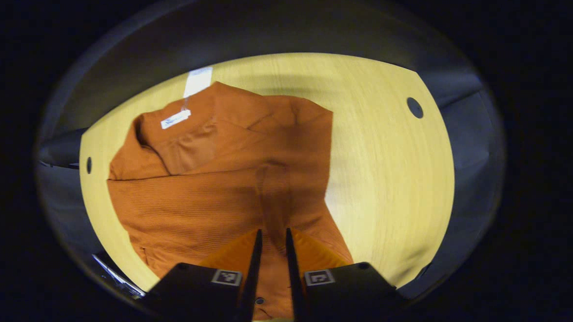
[request] Let me know the depth of the spot at [280, 247]. (in centimetres) Roughly is fine.
[reply] It's roughly 19 centimeters from the lens.
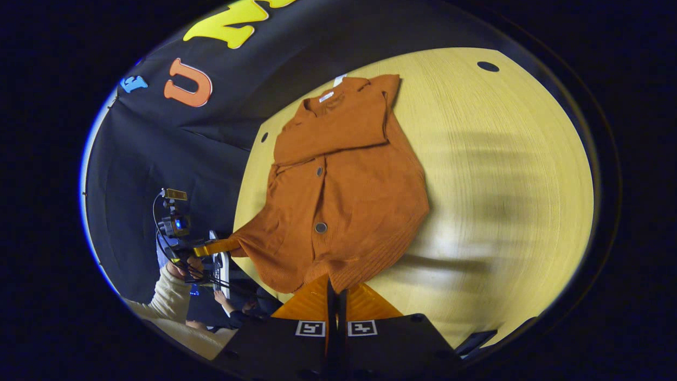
[request] Let me know the depth of the cardigan at [347, 175]. (in centimetres) Roughly is fine.
[reply] It's roughly 33 centimeters from the lens.
